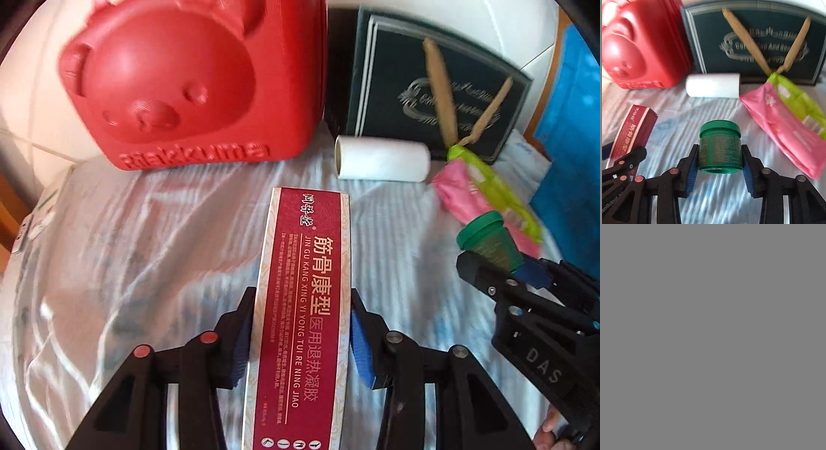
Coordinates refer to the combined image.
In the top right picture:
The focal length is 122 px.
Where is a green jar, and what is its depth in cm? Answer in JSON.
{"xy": [720, 146], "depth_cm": 9.6}
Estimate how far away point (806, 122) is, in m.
0.162
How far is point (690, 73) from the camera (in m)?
0.264
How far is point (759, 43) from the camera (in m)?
0.173
